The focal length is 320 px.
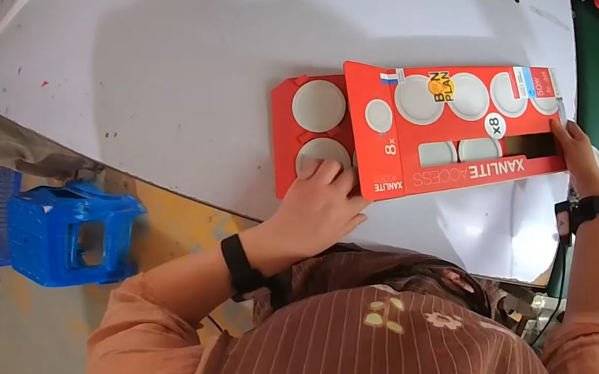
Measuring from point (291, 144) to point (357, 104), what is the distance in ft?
0.354

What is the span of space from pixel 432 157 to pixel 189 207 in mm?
1073

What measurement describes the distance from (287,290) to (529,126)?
0.448m

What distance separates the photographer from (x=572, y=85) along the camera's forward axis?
445mm

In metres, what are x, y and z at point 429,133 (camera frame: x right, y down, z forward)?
(0.178, -0.073, 0.406)

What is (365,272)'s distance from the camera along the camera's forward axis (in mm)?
385

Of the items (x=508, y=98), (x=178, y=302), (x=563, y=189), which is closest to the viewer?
(x=178, y=302)

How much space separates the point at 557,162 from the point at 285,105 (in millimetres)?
445

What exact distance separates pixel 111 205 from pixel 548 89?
1.356 metres

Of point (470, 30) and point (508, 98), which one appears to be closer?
point (508, 98)

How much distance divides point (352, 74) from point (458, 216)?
277 mm

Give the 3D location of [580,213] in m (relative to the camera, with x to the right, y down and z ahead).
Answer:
(0.405, 0.048, 0.325)

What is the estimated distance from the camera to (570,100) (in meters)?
0.445

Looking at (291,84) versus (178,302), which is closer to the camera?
(178,302)

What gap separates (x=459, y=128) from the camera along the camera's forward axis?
0.406 m

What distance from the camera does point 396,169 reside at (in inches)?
15.67

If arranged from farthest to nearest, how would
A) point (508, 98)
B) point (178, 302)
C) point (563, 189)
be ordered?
point (563, 189) → point (508, 98) → point (178, 302)

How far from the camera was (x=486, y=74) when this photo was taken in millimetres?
402

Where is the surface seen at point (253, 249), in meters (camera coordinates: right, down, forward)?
(-0.052, 0.072, 0.353)

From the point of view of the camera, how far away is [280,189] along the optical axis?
1.469ft

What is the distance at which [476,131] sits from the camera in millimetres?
405

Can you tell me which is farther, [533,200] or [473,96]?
[533,200]

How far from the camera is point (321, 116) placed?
0.420 metres
